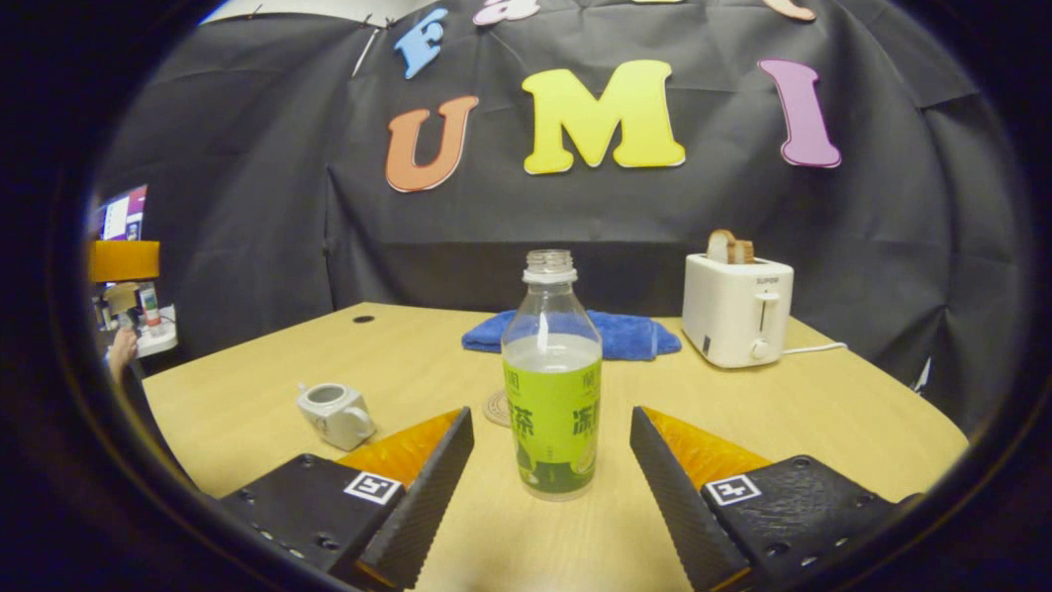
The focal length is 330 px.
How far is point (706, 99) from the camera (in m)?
0.510
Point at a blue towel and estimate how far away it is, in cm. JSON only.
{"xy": [636, 338], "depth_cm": 49.8}
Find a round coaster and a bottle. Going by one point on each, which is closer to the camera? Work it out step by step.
Round coaster: at (496, 407), depth ≈ 33.8 cm
Bottle: at (552, 343), depth ≈ 16.9 cm
Comparison: 16.9 < 33.8
Closer: bottle
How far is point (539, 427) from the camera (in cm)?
17.3
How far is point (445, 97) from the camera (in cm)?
72.1
